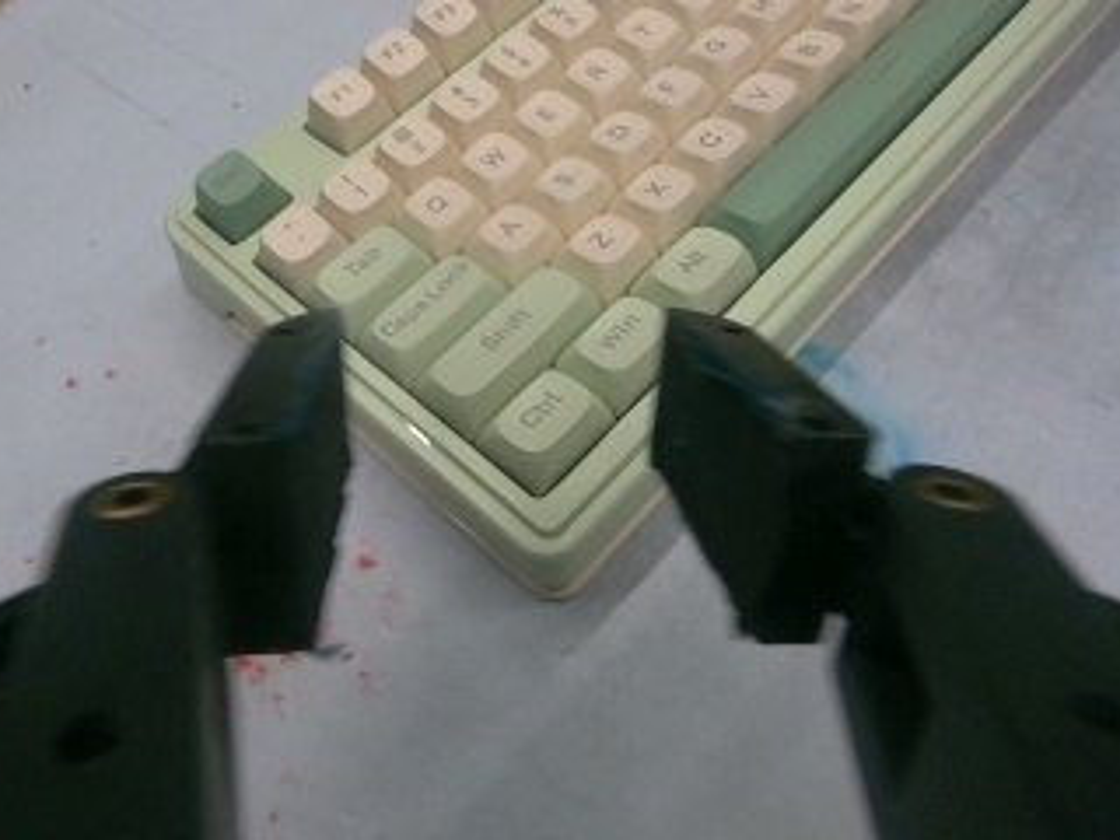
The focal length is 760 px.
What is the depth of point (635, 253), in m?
0.162
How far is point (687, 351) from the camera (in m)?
0.098
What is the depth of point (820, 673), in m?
0.140
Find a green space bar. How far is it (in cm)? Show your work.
Pixel: (792, 183)
Edges: (838, 88), (890, 140)
Apparent span = √((890 − 838)² + (140 − 88)²) = 74 px
Real span ≈ 1.7 cm
Distance = focal length × real span ÷ apparent span = 760 × 1.7 ÷ 74 = 17.5 cm
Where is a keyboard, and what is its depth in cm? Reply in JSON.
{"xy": [572, 166], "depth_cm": 17.7}
